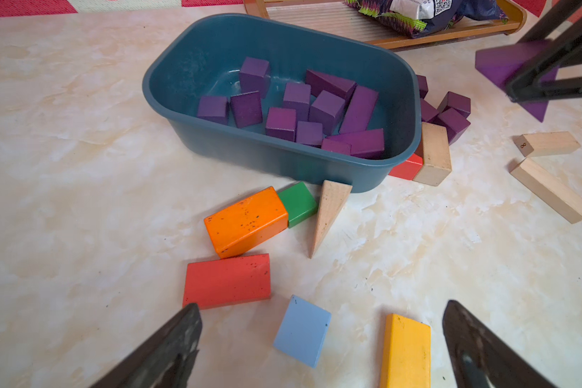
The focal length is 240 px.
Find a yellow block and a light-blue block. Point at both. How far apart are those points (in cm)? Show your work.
Yellow block: at (406, 356), depth: about 16.4 cm
Light-blue block: at (302, 330), depth: about 15.2 cm
Offset across the image: about 7.4 cm
Depth offset = 16.4 - 15.2 = 1.2 cm
Straight-line distance = sqrt(offset across the image^2 + depth offset^2) = sqrt(7.4^2 + 1.2^2) = 7.5 cm
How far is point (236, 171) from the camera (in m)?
0.24
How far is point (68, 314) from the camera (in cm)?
16.6
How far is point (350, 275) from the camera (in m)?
0.20
